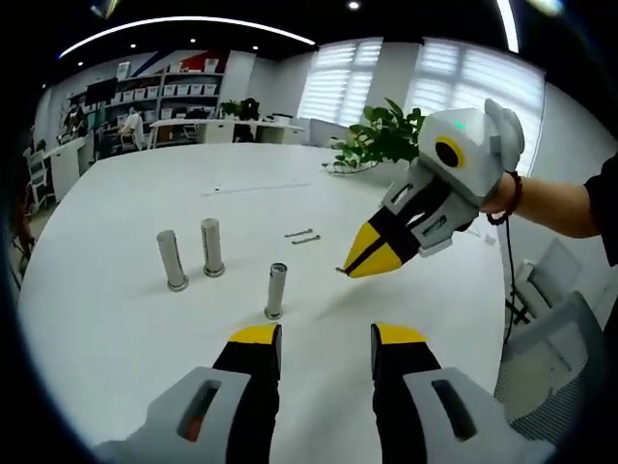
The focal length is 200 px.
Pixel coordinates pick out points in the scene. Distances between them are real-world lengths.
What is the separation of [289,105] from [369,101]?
233.3 cm

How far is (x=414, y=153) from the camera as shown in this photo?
68.5 centimetres

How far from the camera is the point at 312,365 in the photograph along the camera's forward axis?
154mm

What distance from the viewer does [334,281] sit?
25.6 centimetres

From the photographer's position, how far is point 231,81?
354.5cm

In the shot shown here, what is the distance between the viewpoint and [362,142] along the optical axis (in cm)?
75.4

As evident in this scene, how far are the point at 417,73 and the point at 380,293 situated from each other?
303.5 centimetres

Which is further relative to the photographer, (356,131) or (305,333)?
(356,131)

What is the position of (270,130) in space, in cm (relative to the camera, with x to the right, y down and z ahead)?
(-88.5, -180.3, 313.8)

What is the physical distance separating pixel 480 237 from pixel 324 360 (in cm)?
78.3

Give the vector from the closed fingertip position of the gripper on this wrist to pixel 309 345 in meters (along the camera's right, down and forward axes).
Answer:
(-0.015, 0.045, 0.057)

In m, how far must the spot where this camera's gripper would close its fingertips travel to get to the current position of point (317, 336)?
0.078

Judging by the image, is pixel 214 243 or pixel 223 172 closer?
pixel 214 243

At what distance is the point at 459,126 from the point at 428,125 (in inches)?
1.00

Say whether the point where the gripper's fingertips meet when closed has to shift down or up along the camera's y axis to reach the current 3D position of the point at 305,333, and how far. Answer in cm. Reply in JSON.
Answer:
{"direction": "down", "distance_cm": 3.7}

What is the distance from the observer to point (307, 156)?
0.915 metres

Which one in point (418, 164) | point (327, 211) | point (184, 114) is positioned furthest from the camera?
point (184, 114)

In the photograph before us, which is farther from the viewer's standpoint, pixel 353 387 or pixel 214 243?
pixel 214 243

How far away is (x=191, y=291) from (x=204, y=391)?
16.8 cm

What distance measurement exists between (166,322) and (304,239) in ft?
0.758

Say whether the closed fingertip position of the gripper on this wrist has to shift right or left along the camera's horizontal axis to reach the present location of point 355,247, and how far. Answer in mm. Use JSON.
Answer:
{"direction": "right", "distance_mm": 27}

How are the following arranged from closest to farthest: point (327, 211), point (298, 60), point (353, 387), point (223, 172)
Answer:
point (353, 387) < point (327, 211) < point (223, 172) < point (298, 60)

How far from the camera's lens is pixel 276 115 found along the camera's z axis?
3.292 meters

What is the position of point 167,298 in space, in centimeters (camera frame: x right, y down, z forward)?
(-16.2, 6.6, 16.2)

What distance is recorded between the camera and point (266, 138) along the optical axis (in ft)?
10.643

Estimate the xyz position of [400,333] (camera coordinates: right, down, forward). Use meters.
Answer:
(0.040, 0.050, 0.090)

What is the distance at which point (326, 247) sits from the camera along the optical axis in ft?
1.037
